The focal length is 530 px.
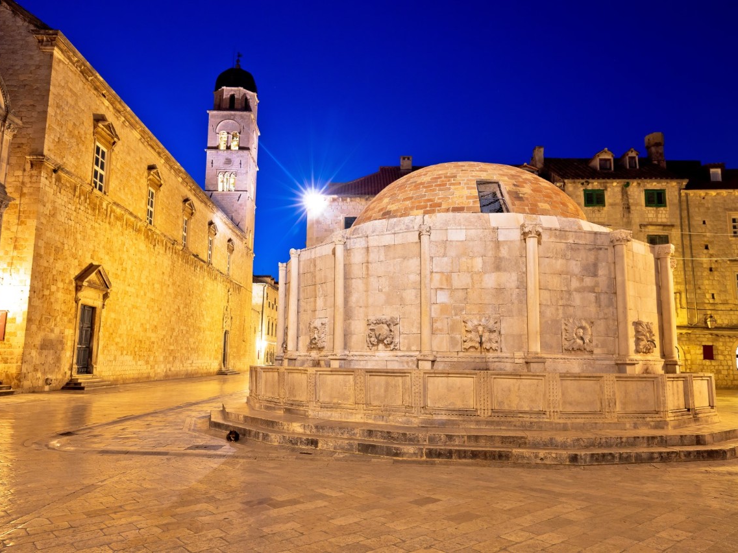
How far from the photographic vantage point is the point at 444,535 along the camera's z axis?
445 cm

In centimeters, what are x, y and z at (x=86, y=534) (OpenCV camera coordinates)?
(-231, 211, 424)

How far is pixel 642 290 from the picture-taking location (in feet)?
38.9

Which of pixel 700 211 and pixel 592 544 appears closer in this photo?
pixel 592 544

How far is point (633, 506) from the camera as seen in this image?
17.9ft

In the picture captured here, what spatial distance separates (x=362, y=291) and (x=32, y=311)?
1255cm

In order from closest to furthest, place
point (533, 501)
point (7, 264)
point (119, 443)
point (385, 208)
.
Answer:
point (533, 501) → point (119, 443) → point (385, 208) → point (7, 264)

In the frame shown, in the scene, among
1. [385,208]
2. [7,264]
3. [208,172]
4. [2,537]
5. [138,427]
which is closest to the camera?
[2,537]

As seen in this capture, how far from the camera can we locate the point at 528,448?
7910 millimetres

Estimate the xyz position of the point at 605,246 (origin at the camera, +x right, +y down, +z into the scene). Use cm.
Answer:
(504, -64, 1139)

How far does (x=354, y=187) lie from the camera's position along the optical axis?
36390 mm

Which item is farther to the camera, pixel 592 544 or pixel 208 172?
pixel 208 172

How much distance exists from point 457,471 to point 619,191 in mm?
28776

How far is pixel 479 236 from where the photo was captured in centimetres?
1102

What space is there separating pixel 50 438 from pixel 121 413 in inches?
160

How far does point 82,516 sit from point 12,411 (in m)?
9.77

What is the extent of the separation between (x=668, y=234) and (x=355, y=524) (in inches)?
1240

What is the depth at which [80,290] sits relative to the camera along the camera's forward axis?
65.4 feet

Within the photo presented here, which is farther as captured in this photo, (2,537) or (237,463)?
(237,463)

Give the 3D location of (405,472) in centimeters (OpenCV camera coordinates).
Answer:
(47, 255, 687)

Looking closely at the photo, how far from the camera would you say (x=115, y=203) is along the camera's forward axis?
23.1 m

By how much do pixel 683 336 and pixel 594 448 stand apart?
25875 millimetres

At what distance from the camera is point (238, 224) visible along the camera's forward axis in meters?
47.6
